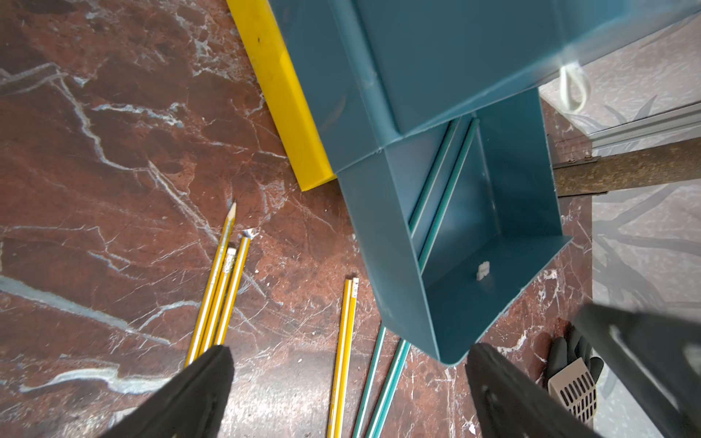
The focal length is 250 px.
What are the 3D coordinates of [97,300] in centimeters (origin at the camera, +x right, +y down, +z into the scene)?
(-17.8, 5.5, 17.4)

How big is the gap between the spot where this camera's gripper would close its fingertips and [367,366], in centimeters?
20.5

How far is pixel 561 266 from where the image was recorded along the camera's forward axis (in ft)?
1.63

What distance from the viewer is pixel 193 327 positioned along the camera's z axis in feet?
0.65

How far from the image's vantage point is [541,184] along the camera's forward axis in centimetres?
23.1

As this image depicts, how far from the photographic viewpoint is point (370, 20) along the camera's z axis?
10.4 cm

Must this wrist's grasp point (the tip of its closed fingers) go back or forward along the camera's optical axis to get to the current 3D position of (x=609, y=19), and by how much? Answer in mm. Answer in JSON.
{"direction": "back", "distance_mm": 41}

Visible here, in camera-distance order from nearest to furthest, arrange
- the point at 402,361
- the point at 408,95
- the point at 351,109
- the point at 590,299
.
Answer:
the point at 408,95 → the point at 351,109 → the point at 402,361 → the point at 590,299

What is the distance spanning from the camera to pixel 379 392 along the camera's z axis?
276 millimetres

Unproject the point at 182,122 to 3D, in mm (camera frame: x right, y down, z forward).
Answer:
(-140, -75, 205)

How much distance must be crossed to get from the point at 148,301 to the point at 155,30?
20.5 cm

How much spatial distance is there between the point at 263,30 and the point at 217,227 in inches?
5.86

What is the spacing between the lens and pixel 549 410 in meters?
0.06

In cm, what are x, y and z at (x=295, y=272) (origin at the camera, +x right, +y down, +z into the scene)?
(-5.3, 5.0, 24.1)

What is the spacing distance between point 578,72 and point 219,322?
28.4 centimetres

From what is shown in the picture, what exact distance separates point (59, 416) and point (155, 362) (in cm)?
5.4

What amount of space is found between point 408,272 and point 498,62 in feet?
0.34

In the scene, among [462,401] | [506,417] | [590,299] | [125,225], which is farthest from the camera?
[590,299]

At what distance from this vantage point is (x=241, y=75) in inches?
9.06

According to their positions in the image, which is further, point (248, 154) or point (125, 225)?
point (248, 154)

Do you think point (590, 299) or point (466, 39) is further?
point (590, 299)

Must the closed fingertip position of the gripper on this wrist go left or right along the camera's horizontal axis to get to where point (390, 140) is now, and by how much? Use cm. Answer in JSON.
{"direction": "right", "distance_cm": 2.0}

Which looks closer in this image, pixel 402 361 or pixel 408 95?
pixel 408 95

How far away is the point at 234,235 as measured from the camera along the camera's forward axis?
21.8 centimetres

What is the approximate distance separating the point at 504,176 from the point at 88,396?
386 millimetres

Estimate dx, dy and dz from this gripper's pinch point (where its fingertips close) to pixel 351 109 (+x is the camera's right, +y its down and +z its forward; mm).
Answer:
(1, -105, 36)

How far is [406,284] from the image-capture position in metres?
0.15
